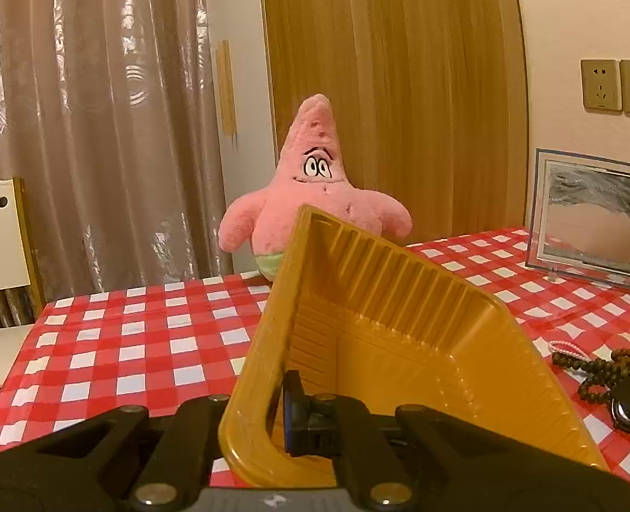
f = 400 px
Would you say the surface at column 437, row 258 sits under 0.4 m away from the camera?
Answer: Nope
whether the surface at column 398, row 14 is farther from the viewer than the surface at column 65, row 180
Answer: Nope
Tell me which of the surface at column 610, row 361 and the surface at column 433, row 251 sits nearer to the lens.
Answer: The surface at column 610, row 361
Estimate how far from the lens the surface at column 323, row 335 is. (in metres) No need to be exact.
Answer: About 0.29 m
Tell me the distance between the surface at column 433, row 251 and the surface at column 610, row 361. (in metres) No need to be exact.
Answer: About 0.34 m
